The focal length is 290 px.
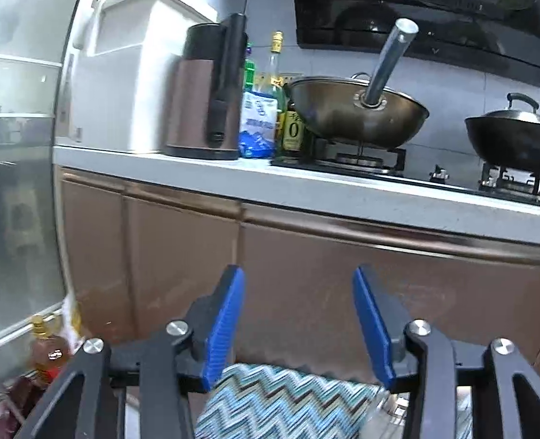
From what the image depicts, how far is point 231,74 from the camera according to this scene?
1.430 feet

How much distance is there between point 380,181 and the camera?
1.390 feet

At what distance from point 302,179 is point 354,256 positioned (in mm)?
128

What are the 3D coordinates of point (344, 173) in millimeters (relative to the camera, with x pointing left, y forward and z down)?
(-123, 470, -76)

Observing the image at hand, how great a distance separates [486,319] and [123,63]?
0.788m

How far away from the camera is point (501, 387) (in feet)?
0.154

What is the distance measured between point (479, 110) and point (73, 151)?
3.806ft

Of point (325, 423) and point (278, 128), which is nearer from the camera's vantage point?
point (325, 423)

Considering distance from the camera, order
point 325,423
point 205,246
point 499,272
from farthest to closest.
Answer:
point 205,246 → point 325,423 → point 499,272

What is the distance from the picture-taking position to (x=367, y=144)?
0.613 meters

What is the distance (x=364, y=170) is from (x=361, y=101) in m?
0.149

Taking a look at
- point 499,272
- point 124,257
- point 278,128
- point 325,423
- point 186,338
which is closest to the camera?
point 186,338

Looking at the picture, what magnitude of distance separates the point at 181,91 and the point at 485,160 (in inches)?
27.40

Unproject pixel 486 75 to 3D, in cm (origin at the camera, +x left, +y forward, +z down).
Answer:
(-70.7, 68.2, -46.5)

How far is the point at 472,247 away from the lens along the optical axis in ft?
1.087

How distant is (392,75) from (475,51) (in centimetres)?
29.7

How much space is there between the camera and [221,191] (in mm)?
436

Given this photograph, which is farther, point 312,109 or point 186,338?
point 312,109

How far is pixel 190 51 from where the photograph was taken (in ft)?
1.522

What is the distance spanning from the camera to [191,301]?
0.518 metres

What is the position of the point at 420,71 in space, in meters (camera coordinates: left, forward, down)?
(-0.477, 0.764, -0.471)

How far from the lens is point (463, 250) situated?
33.7 centimetres
